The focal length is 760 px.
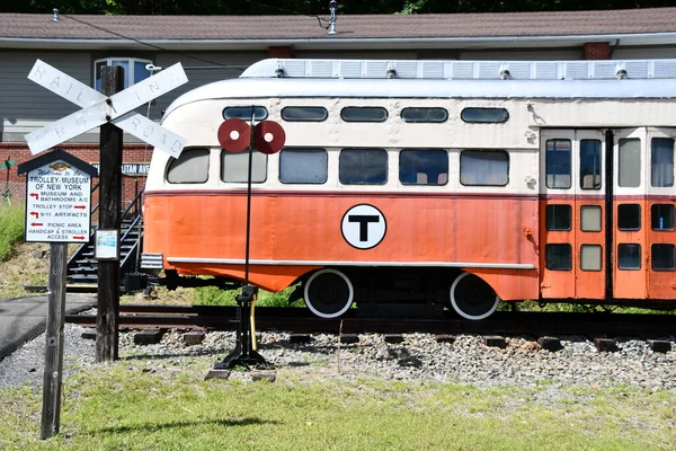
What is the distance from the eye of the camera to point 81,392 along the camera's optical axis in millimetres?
7180

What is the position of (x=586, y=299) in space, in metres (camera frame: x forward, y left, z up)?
(10.62, -3.49, -1.04)

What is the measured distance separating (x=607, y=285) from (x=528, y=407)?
4140 mm

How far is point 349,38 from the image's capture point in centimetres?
2172

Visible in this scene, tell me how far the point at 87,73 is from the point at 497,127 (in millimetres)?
16655

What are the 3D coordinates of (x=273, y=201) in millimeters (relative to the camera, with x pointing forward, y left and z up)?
(10570, 906, 339)

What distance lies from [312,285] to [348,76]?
3143 millimetres

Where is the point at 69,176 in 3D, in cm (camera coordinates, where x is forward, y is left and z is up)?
(630, 224, 41)

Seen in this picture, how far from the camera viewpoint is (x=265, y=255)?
10.6 metres

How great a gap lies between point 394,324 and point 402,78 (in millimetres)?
3547

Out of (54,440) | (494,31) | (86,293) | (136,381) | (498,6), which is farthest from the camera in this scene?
(498,6)

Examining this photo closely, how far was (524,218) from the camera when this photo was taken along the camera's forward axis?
34.4 feet

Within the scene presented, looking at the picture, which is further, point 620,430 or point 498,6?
point 498,6

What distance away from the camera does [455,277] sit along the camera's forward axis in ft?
35.8

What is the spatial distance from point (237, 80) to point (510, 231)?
4.46 m

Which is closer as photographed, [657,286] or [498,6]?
[657,286]

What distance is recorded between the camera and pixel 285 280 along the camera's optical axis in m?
10.6

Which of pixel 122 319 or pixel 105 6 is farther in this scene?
pixel 105 6

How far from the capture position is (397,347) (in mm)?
9656

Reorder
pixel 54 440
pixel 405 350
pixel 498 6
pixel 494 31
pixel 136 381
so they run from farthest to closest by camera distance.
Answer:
1. pixel 498 6
2. pixel 494 31
3. pixel 405 350
4. pixel 136 381
5. pixel 54 440

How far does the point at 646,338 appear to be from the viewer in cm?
1047

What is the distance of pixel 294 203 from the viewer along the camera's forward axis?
34.6ft

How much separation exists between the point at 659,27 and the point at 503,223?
1379 cm
